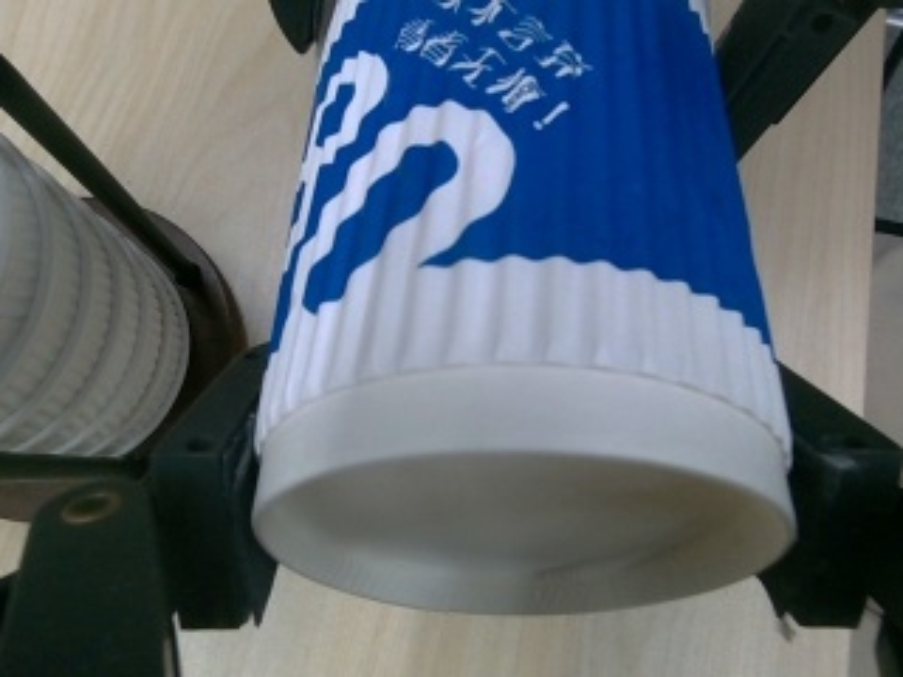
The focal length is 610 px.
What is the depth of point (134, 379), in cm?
16.6
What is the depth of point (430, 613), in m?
0.193
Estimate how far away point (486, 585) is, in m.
0.091
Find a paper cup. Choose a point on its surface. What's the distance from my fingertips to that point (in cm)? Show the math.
Where the fingertips would meet: at (490, 379), depth: about 11.4 cm
Paper cup: at (526, 432), depth: about 5.1 cm
Forward = object depth - fingertip depth = 5.1 - 11.4 = -6.3 cm
Right of the fingertips: about -0.2 cm
Down from the fingertips: about 0.0 cm
Straight-line distance = sqrt(forward^2 + right^2 + down^2) = sqrt((-6.3)^2 + (-0.2)^2 + 0.0^2) = 6.3 cm
